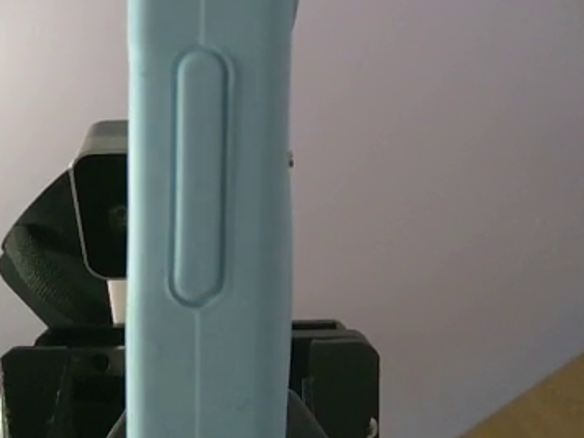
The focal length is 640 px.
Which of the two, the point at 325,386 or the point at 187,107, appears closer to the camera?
the point at 187,107

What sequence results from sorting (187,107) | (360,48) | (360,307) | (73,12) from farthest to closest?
(360,307) → (360,48) → (73,12) → (187,107)

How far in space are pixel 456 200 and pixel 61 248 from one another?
1.987 ft

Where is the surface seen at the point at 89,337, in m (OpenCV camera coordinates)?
(-0.065, 0.038, 0.201)

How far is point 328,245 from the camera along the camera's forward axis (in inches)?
30.96

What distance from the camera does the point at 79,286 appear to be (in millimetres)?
260

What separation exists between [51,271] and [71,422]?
0.11 metres

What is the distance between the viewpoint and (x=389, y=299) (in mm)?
806

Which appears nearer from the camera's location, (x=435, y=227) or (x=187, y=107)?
(x=187, y=107)

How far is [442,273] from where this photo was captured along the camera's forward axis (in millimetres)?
805

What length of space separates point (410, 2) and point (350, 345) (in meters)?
0.63

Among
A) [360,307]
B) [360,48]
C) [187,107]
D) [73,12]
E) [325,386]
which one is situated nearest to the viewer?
[187,107]

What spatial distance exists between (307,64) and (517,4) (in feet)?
0.80

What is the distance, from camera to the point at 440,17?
0.74 metres

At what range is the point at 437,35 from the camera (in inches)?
29.32

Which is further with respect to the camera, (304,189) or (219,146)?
(304,189)

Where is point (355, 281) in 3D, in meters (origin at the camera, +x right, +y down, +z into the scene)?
(0.075, 0.076, 0.799)

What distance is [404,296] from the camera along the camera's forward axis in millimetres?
807

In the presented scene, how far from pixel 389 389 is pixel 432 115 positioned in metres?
0.34

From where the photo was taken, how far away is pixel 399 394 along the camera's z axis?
83.5 cm

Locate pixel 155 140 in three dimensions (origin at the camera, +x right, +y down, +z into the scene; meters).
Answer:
(-0.010, -0.006, 0.045)

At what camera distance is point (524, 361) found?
0.83 metres

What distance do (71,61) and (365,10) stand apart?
0.34 m
